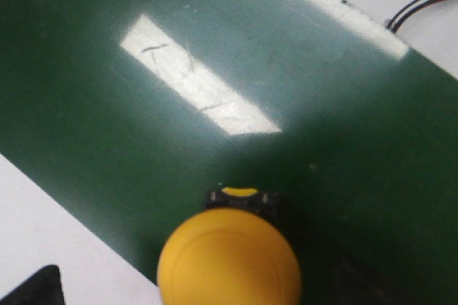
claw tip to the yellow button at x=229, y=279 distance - 14 millimeters.
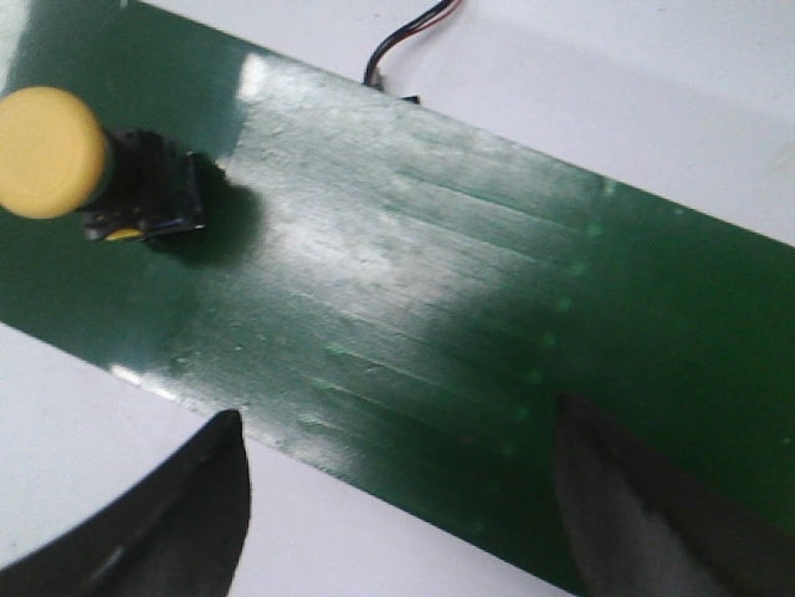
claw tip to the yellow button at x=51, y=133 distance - 138 millimeters.
